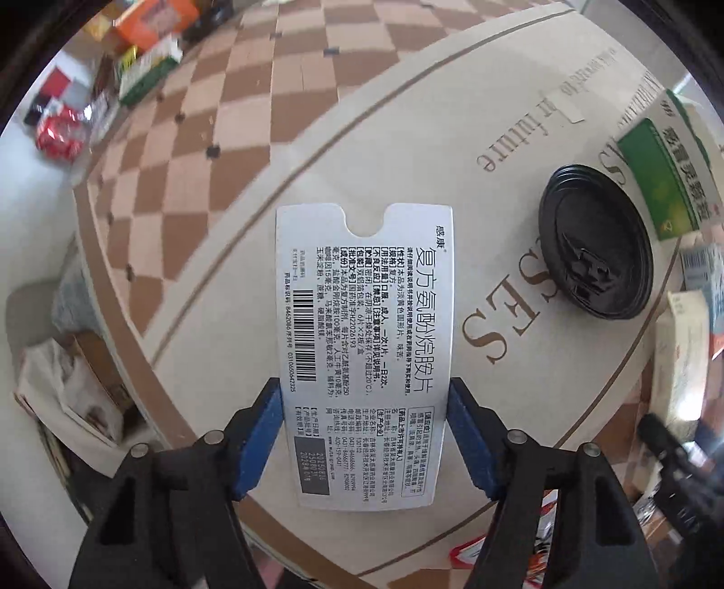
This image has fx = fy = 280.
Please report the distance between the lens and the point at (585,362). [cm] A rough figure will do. 13 centimeters.
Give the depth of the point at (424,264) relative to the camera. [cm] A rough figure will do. 10 centimeters.
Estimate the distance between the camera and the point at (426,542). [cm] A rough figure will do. 13 centimeters.
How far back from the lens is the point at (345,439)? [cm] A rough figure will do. 11 centimeters.
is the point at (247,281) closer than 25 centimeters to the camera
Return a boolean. True
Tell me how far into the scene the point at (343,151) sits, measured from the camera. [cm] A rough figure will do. 15 centimeters.
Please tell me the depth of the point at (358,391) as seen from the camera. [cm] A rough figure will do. 11 centimeters.
